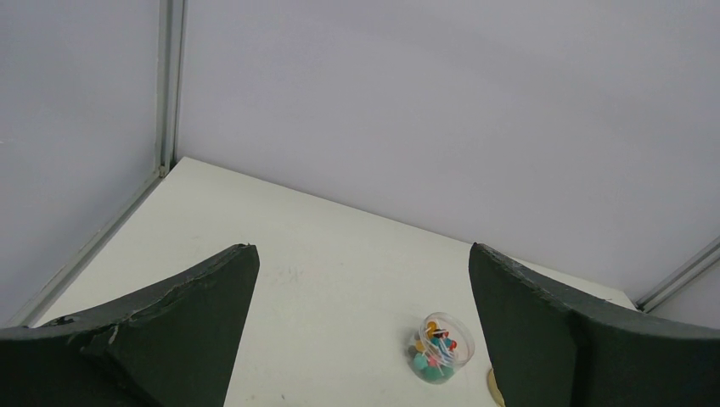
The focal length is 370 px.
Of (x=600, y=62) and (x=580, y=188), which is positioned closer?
(x=600, y=62)

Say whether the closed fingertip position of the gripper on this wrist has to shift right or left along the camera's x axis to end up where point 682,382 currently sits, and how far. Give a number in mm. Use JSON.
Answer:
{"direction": "right", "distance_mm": 46}

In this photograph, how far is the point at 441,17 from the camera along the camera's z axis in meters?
0.593

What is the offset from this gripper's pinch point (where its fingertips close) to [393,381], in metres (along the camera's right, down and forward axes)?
(0.042, 0.222, 0.360)

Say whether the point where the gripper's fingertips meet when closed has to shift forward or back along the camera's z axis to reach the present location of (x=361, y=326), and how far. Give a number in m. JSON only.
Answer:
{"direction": "forward", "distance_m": 0.415}

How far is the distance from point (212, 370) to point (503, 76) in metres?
0.668

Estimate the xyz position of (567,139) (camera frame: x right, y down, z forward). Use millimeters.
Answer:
(391, -133, 705)

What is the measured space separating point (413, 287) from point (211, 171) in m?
0.457

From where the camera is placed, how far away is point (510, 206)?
2.618 feet

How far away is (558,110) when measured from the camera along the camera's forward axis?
0.673 m

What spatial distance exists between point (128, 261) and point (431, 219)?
1.895ft

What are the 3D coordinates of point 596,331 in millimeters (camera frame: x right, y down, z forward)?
(43, 23, 67)

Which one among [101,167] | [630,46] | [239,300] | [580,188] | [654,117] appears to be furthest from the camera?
[580,188]

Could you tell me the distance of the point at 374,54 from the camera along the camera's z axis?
63.1 cm

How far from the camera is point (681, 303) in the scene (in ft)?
2.867

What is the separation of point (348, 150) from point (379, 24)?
23.8cm

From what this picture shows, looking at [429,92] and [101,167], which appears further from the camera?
[429,92]

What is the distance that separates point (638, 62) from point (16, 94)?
86.4 centimetres

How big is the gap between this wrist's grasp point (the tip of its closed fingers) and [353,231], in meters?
0.592

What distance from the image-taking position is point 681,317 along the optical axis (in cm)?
86.5

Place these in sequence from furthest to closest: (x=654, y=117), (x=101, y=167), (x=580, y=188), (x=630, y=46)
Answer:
(x=580, y=188) → (x=654, y=117) → (x=630, y=46) → (x=101, y=167)

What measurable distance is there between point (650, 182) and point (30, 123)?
3.335 feet

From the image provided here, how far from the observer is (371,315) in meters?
0.589

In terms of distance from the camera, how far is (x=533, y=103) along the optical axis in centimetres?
66.8

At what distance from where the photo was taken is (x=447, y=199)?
79.5 cm

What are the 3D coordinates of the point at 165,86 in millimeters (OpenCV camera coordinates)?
(-359, -220, 660)

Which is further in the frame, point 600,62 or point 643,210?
point 643,210
